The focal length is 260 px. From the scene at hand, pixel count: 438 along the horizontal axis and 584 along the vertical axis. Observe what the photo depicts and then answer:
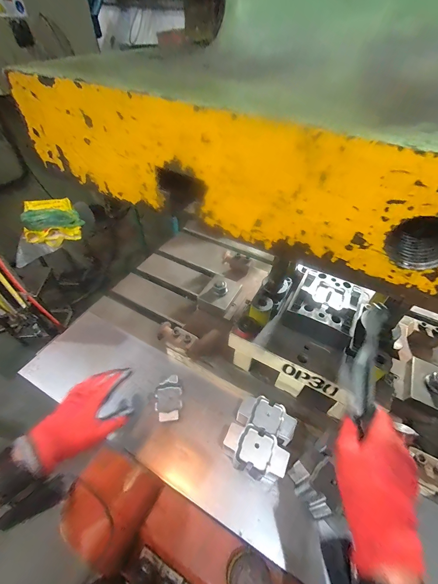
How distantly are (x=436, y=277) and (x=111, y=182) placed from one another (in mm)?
239

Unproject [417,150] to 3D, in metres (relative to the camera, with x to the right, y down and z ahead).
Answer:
(0.085, -0.061, 0.112)

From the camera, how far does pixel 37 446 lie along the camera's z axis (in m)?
0.343

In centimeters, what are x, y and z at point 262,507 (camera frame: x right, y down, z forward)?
(7.3, 35.8, 43.5)

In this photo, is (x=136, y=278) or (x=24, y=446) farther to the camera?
(x=136, y=278)

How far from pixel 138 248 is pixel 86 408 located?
6.240 feet

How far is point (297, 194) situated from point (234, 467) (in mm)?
489

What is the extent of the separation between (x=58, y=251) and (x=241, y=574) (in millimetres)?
1658

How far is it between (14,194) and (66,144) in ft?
6.149

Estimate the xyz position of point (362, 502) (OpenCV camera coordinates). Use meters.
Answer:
(0.142, 0.208, 0.258)

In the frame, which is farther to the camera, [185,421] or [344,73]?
[185,421]

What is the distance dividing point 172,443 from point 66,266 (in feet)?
4.991

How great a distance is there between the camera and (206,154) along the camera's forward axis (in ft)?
0.528

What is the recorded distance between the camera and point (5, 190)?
155.4 centimetres

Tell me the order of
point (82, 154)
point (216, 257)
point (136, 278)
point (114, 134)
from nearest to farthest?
1. point (114, 134)
2. point (82, 154)
3. point (136, 278)
4. point (216, 257)

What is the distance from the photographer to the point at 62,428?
0.359 meters

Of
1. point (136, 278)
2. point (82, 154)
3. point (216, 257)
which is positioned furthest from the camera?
point (216, 257)

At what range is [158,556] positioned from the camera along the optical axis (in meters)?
0.401

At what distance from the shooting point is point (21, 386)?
1.474 meters

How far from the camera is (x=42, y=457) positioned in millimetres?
340

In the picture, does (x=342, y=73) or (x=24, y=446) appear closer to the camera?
(x=342, y=73)

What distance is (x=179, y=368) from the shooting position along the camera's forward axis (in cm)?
57.7

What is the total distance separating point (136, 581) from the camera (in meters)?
0.391
